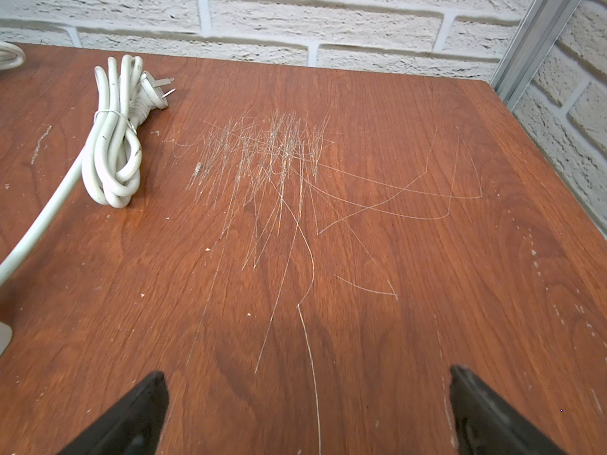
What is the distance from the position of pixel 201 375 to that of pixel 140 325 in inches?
1.81

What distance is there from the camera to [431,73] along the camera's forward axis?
396mm

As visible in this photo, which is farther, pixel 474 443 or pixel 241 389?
pixel 241 389

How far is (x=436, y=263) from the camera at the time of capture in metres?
0.198

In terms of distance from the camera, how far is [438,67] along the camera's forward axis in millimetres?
391

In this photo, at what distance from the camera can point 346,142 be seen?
27.4 centimetres

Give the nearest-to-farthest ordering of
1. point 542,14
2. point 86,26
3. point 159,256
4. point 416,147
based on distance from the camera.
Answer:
point 159,256 → point 416,147 → point 542,14 → point 86,26

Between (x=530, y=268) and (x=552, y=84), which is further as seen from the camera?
(x=552, y=84)

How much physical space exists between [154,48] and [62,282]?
1.080 feet

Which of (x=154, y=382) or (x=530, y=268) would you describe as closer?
(x=154, y=382)

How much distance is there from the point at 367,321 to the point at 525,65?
16.70 inches

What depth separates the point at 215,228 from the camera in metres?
0.207

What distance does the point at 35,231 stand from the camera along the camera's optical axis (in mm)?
178

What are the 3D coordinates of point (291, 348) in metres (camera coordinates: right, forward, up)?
(-0.006, 0.161, -0.063)

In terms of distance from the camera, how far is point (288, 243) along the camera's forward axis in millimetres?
202

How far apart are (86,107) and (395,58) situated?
0.365m

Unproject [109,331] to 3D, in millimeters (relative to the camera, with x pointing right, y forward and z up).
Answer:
(-107, 163, -54)

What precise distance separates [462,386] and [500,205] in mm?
202

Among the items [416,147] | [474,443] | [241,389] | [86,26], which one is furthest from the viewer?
[86,26]

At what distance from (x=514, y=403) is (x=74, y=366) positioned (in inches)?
9.11

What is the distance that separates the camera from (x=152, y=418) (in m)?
0.087

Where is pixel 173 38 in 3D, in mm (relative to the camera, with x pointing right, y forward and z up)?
(-167, 375, 228)

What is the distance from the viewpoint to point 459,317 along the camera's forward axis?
0.575ft
